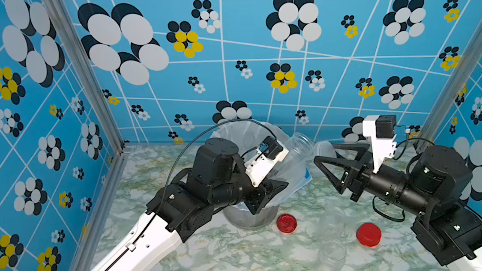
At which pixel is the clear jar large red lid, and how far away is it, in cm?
(329, 265), 92.8 cm
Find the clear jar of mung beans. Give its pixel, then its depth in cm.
(334, 230), 100.9 cm
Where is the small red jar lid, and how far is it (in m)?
(286, 223), 1.011 m
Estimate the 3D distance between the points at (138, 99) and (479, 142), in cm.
111.5
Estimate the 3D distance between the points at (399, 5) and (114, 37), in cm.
82.3
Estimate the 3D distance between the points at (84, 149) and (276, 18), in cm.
73.5
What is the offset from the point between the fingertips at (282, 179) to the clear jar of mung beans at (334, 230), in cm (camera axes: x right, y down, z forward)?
20.2, 16.9, 33.3
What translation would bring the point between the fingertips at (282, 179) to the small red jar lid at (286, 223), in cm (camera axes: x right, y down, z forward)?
4.9, 14.9, 33.6
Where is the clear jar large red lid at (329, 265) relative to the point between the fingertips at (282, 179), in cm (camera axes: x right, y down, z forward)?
16.5, 25.8, 25.2
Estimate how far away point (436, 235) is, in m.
0.471
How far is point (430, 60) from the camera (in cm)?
100.0
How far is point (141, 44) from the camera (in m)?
0.959
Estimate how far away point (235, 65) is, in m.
1.014
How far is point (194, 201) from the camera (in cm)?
49.5
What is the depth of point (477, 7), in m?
0.864
